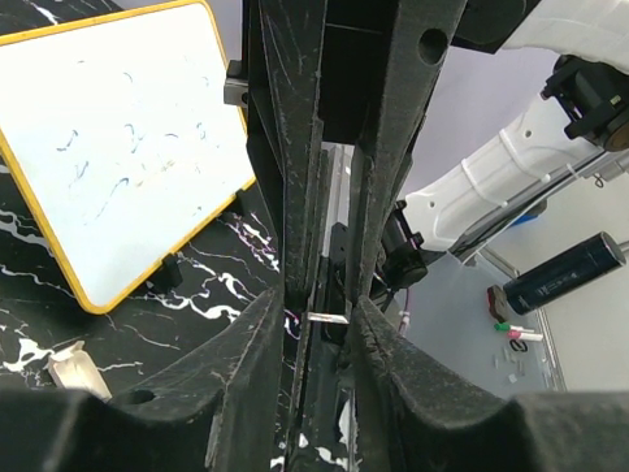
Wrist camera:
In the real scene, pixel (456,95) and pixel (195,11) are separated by 43 centimetres, point to point.
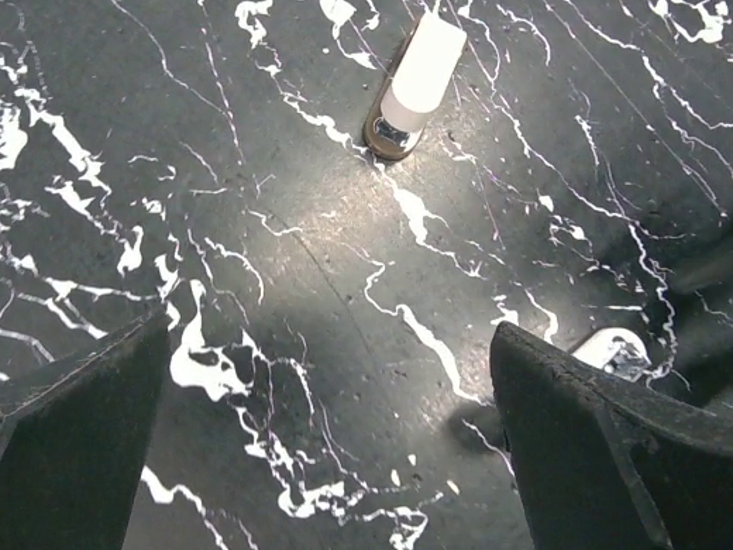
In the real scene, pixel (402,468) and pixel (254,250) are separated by 13 centimetres, point to point.
